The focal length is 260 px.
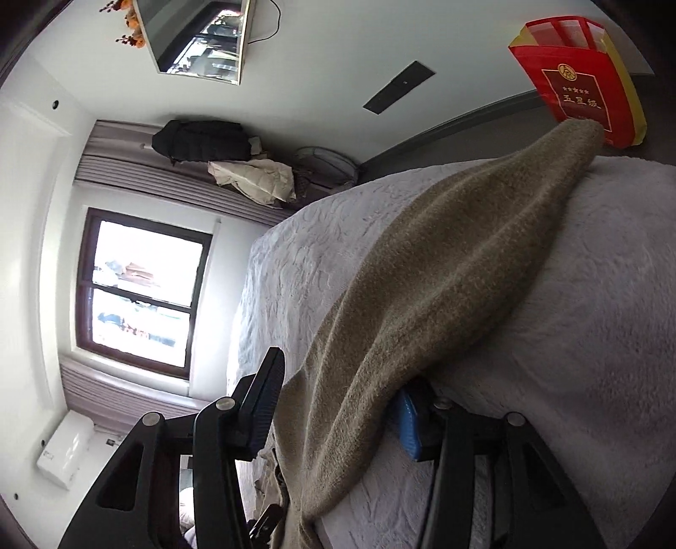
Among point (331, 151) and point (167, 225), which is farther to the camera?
point (167, 225)

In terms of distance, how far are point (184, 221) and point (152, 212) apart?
338 millimetres

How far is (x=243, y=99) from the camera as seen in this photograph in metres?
1.050

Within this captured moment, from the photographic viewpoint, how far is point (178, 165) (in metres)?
1.614

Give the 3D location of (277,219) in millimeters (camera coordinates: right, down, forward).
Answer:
(-416, -525, 1929)

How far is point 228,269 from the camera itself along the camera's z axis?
6.495 feet

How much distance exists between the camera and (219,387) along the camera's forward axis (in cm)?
207.5

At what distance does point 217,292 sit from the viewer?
1980 millimetres

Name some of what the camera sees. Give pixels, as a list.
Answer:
- wall-mounted screen (198, 38)
- red bag (582, 80)
- bed (592, 295)

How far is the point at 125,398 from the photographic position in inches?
65.38

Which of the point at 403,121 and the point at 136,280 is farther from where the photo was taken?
the point at 136,280

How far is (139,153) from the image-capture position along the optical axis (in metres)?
1.465

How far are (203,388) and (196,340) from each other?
473mm

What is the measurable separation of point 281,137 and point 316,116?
0.433 meters

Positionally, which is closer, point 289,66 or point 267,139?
point 289,66

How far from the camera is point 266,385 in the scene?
3.66 inches

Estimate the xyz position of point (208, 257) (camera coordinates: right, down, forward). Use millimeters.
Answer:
(-1000, -243, 1925)

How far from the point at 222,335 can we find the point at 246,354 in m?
1.241
